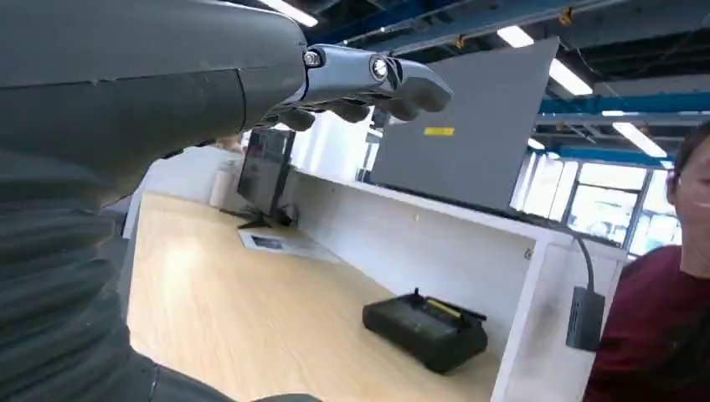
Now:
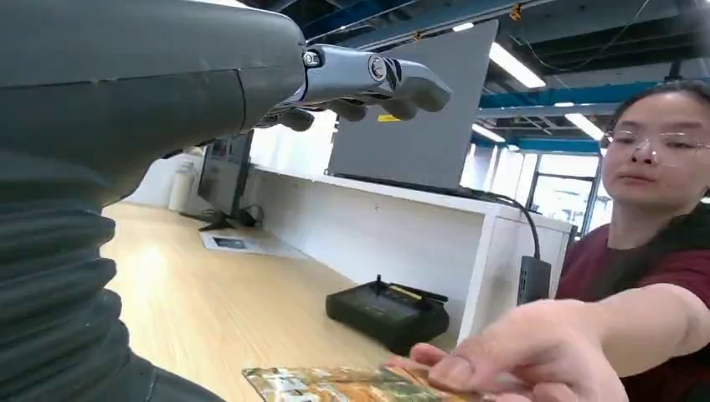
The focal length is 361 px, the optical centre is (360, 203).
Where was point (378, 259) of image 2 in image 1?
[413, 269]
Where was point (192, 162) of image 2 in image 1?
[234, 160]
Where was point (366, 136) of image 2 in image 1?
[411, 147]
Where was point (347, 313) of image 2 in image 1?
[383, 326]
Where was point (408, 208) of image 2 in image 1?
[448, 221]
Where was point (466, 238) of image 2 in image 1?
[509, 256]
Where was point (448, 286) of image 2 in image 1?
[488, 304]
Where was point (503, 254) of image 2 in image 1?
[553, 281]
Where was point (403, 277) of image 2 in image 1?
[441, 291]
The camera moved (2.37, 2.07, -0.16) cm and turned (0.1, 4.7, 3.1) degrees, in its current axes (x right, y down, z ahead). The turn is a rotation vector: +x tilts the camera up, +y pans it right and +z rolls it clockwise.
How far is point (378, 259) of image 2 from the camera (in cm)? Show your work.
Match in image 1: (413, 269)
Lens distortion: small
Corrected for the turn = (413, 269) rotated by (-0.1, -4.7, -3.1) degrees = (387, 267)
Disparity in x = 387 - 378 = 9 px, too small to triangulate
Depth ≈ 88.2 cm
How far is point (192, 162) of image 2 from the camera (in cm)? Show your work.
Match in image 1: (234, 160)
Lens distortion: small
Corrected for the turn = (234, 160) rotated by (-0.1, -4.7, -3.1) degrees = (198, 167)
Disparity in x = 198 - 192 = 6 px, too small to triangulate
Depth ≈ 144.8 cm
